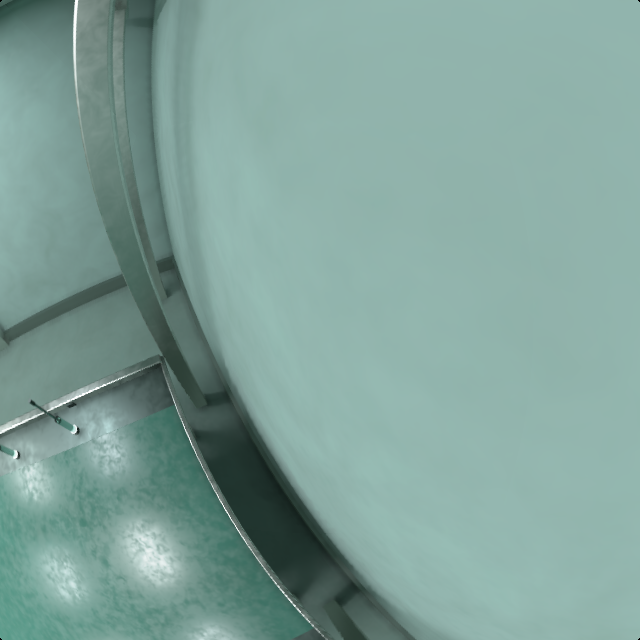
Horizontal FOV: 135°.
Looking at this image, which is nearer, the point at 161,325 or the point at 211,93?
the point at 211,93

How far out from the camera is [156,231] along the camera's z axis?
2257mm

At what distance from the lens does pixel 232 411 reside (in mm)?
1871

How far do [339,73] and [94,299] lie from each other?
10.445 ft

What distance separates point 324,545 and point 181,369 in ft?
4.517

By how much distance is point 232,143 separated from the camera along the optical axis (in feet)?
1.107

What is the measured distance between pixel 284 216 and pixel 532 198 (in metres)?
0.249

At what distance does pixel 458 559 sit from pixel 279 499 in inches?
64.95

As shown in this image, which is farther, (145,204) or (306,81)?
(145,204)

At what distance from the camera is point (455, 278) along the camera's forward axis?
145 mm

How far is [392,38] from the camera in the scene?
0.317ft

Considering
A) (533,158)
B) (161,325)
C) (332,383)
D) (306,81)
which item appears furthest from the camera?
(161,325)

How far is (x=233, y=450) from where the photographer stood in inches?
66.63

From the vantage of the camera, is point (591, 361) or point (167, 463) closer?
point (591, 361)

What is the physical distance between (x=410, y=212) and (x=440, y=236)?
0.025m

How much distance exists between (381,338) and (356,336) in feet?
0.116

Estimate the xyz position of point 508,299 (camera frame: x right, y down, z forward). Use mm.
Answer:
(100, -11, 120)

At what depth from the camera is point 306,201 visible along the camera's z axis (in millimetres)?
242

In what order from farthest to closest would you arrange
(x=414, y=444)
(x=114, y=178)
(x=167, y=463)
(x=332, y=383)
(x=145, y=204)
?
(x=145, y=204) → (x=167, y=463) → (x=114, y=178) → (x=332, y=383) → (x=414, y=444)

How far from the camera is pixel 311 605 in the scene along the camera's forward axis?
3.491 feet

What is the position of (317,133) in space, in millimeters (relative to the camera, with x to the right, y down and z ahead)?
(-2, -156, 190)

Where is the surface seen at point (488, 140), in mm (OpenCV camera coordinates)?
(82, -87, 94)

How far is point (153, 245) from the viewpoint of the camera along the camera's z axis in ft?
7.687
